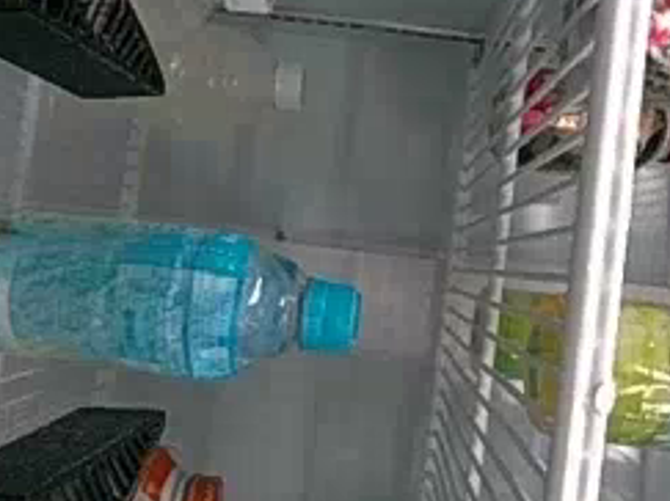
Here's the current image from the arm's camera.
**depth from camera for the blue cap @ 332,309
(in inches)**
Looking through the camera, the blue cap @ 332,309 is about 9.9 inches away.

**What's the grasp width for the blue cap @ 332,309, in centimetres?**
Side to side, the width of the blue cap @ 332,309 is about 2.4 centimetres.

